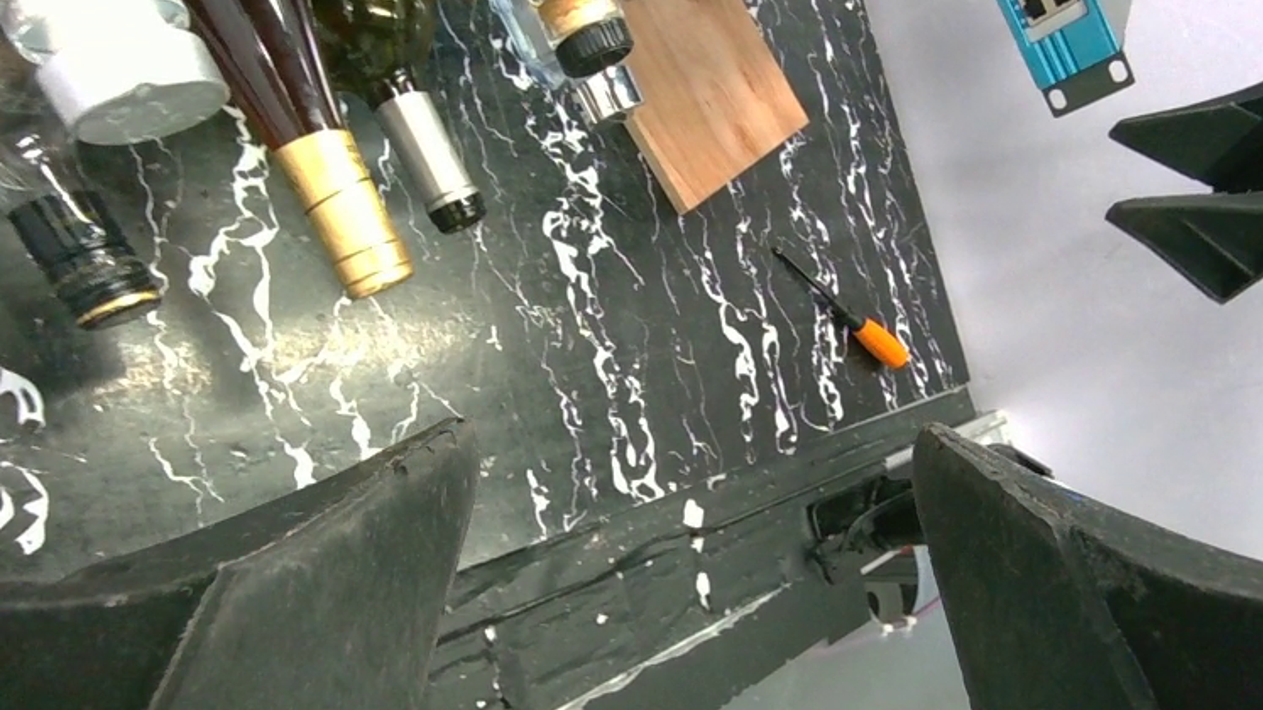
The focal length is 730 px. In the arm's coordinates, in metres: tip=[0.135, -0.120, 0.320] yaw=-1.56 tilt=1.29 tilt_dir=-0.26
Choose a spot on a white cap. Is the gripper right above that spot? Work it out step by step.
White cap: at (136, 92)
Spot straight below the gripper: (278, 515)
Offset right in the image ~ -0.099 m
Offset up in the image ~ 0.069 m
Image right, in the arm's axes = (cos(yaw), sin(yaw)) = (cos(-1.56), sin(-1.56)) = (0.011, -1.000)
Image up, in the arm's axes = (-sin(yaw), cos(yaw)) = (1.000, 0.011)
Move = offset right * image right + offset up * image up = -0.099 * (0.011, -1.000) + 0.069 * (1.000, 0.011) = (0.068, 0.100) m
Target = tip + move = (0.135, -0.120) + (0.068, 0.100) = (0.203, -0.020) m
Distance to move = sqrt(0.068**2 + 0.100**2) = 0.121 m
Lined up (within 0.02 m)? 0.121 >= 0.02, so no
